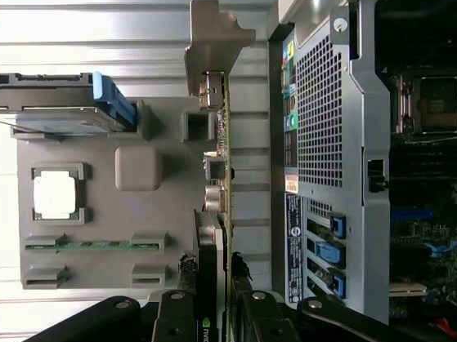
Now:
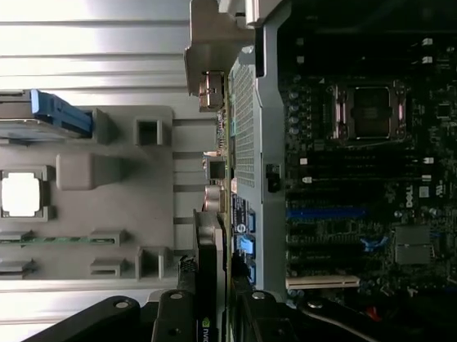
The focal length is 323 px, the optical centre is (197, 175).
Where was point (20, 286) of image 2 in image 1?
[51, 296]
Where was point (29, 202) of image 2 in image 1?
[63, 203]
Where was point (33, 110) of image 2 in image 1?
[95, 96]
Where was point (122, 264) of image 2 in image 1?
[166, 272]
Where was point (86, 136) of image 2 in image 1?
[130, 130]
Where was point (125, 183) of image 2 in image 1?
[168, 182]
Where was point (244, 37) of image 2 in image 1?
moved
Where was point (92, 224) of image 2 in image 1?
[132, 228]
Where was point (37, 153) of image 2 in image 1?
[71, 149]
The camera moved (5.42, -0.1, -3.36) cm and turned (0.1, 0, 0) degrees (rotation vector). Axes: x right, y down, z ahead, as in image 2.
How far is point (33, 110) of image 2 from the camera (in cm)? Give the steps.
In image 1: (95, 96)
Lens distortion: small
Without the rotation = (95, 96) rotated by (-0.1, 0, 0) degrees = (95, 97)
Shift in x = 95 - 33 = 62 px
Pixels from centre = 95 - 197 = -102 px
Depth = (focal length · move right - pixels from centre · move ahead) / shift = (323 · 5.42 - (-102) · (-3.36)) / 62 = (1750.66 - 342.72) / 62 = 1407.94 / 62 = 22.7 cm
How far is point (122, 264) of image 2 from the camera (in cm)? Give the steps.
In image 1: (166, 272)
Lens distortion: small
Without the rotation = (166, 272) rotated by (-0.1, 0, 0) degrees = (166, 273)
Shift in x = 166 - 122 = 44 px
Pixels from centre = 166 - 197 = -31 px
Depth = (focal length · move right - pixels from centre · move ahead) / shift = (323 · 5.42 - (-31) · (-3.36)) / 44 = (1750.66 - 104.16) / 44 = 1646.5 / 44 = 37.4 cm
